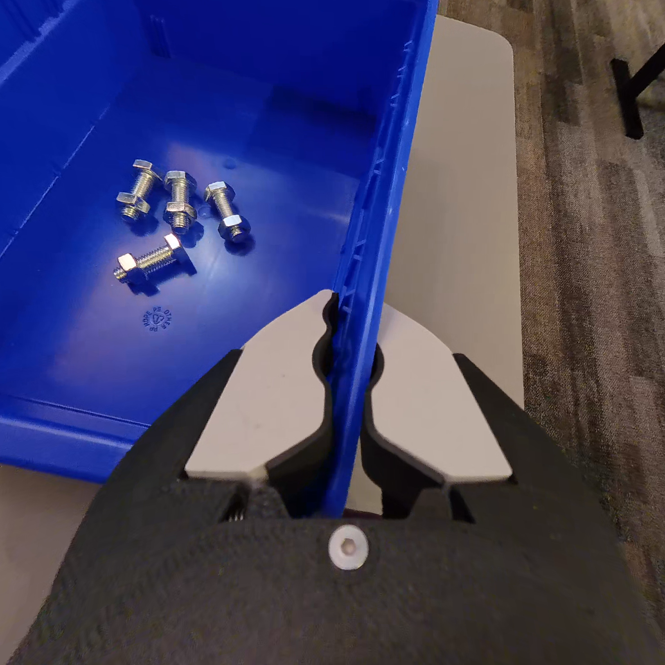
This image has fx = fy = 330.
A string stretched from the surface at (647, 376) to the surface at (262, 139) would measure 1.435 meters.
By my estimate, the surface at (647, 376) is 1.078 meters from the camera.
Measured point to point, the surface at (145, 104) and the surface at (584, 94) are 2.151 meters apart.
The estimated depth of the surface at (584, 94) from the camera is 1.512 meters.
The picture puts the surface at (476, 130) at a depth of 0.272 meters.
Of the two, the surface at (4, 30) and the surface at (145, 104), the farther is the surface at (145, 104).
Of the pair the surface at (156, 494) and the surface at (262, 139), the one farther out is the surface at (262, 139).
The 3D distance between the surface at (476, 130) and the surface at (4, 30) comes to 0.308 meters.
